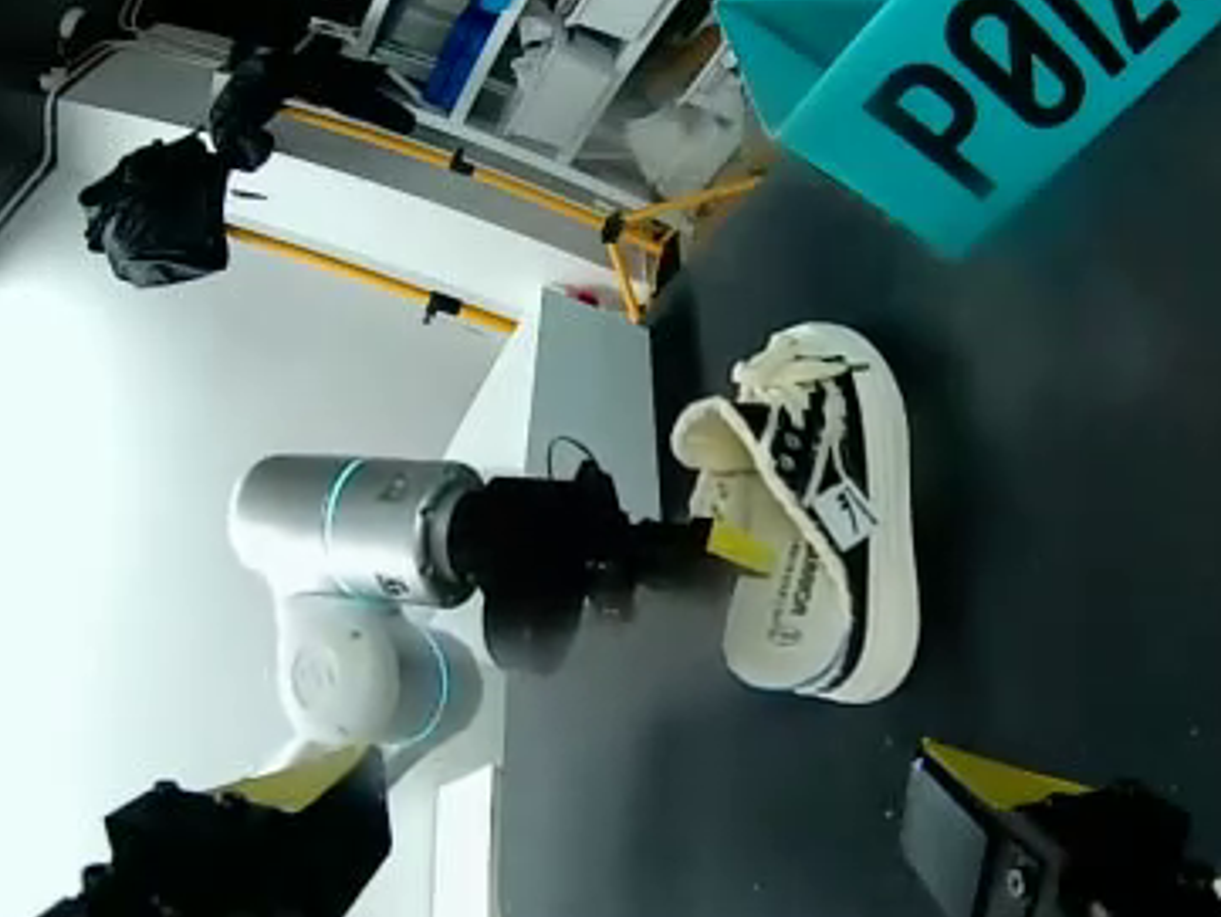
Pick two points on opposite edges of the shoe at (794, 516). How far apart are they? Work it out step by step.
Physical size ≈ 10.9 cm
Endpoints: (723, 521), (909, 509)
Size in pixels = √((909 - 723)² + (521 - 509)²) = 186 px
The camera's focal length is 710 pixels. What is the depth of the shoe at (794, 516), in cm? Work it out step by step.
Depth = focal length × physical size / size in pixels = 710 × 10.9 / 186 = 41.6 cm
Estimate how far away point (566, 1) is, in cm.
187.7
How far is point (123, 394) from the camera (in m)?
1.586
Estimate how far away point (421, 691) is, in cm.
46.0
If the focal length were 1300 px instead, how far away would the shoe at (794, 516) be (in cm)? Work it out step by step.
Depth = focal length × physical size / size in pixels = 1300 × 10.9 / 186 = 76.2 cm
